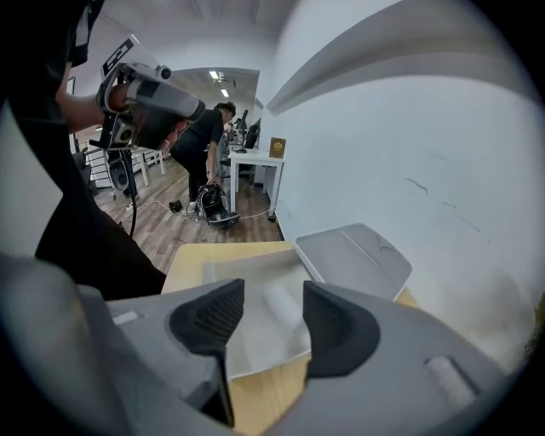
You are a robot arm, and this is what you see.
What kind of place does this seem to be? It looks like an indoor office or workspace with white walls and a wood-look floor.
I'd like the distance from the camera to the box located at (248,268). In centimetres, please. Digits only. 24.6
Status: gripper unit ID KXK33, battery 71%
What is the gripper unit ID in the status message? KXK33
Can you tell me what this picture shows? A gripper with two dark fingertips is over a pale open container on a wooden surface, while a person bends over a dark object on the floor in the background and another person in dark clothing stands close by on the left.
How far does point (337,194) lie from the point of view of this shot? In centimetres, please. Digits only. 59.6
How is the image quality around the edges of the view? The wide-angle view is distorted, with dark, rounded corners.
